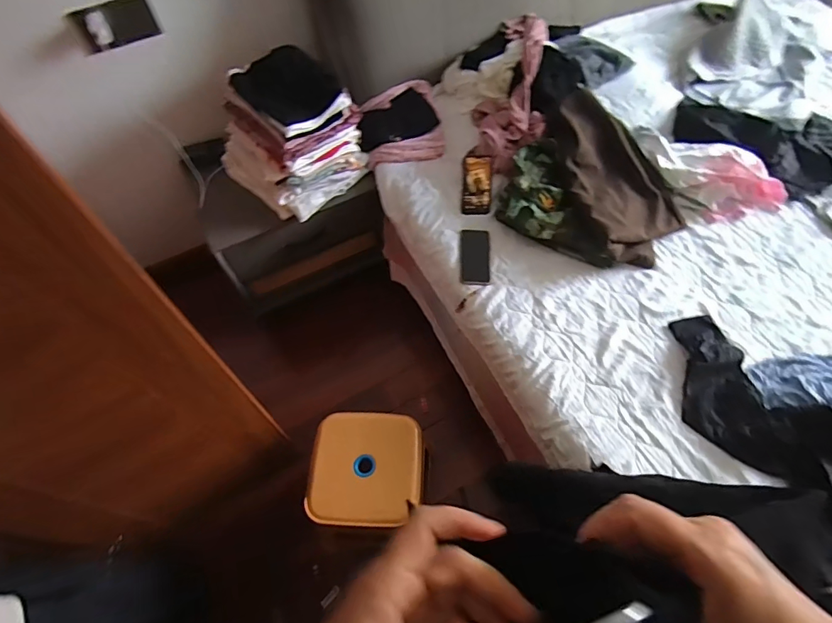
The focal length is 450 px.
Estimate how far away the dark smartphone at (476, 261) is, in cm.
112.5
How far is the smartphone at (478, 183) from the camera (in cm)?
122.0
